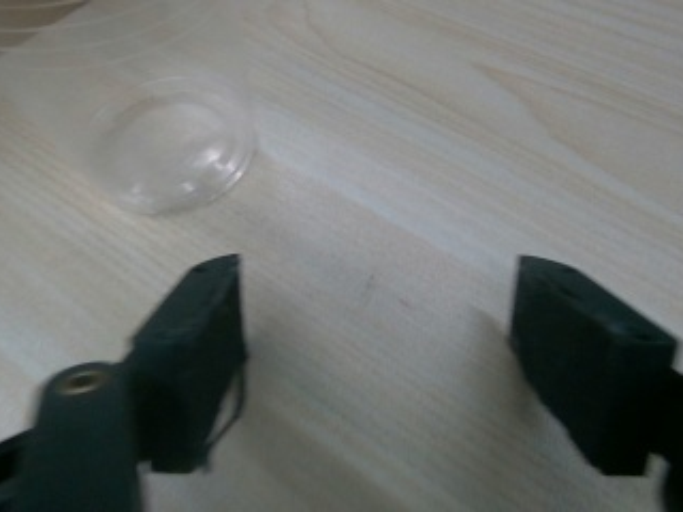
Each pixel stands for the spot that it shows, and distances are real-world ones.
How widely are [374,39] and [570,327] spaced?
124mm

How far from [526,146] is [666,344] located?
8.6 cm

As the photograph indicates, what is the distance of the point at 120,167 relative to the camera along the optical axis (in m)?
0.13

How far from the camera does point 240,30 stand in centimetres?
16.1

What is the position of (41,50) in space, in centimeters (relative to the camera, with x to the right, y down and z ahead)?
(-10.1, -7.0, 15.4)

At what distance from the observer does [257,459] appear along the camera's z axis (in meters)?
0.10

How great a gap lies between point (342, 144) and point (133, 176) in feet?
0.20

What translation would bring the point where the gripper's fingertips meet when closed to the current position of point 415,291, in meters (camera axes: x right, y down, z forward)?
(0.010, 0.002, 0.001)

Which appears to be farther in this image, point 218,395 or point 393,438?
point 393,438

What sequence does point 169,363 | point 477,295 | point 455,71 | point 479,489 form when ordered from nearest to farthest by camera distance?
1. point 169,363
2. point 479,489
3. point 477,295
4. point 455,71

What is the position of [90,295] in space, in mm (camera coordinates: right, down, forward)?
(-62, 10, 113)

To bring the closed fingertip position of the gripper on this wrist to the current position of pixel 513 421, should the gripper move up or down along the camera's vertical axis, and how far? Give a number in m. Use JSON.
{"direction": "down", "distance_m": 0.029}

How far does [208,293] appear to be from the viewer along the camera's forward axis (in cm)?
7.7

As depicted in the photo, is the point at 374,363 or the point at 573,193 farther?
the point at 573,193

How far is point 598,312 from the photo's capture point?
0.228ft

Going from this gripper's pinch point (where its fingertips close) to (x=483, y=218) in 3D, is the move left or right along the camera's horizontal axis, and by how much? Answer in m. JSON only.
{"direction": "right", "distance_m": 0.030}

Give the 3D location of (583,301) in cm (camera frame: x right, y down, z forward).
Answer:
(3.8, 0.7, 7.3)

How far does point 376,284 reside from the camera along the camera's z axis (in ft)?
0.38

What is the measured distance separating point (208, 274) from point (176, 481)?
0.140 ft

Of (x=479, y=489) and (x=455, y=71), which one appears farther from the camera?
(x=455, y=71)

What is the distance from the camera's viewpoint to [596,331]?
67 millimetres

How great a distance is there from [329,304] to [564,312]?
54 mm

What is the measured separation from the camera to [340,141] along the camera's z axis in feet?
0.45

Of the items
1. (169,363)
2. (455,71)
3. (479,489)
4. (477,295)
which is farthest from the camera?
(455,71)

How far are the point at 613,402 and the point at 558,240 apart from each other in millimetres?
62

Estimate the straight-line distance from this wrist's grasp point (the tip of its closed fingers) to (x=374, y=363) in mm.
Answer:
19

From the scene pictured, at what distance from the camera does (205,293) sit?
0.08m
